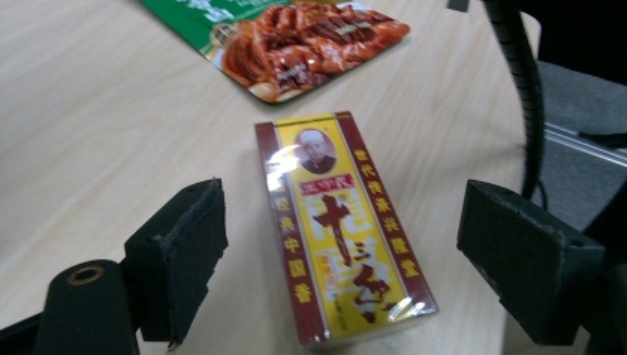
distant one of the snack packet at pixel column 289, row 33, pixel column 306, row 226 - the snack packet at pixel column 289, row 33
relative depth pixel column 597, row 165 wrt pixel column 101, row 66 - 84.7 centimetres
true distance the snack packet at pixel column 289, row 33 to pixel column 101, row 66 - 14.6 centimetres
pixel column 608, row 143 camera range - 113.1 centimetres
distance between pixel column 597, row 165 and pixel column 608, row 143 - 11.4 centimetres
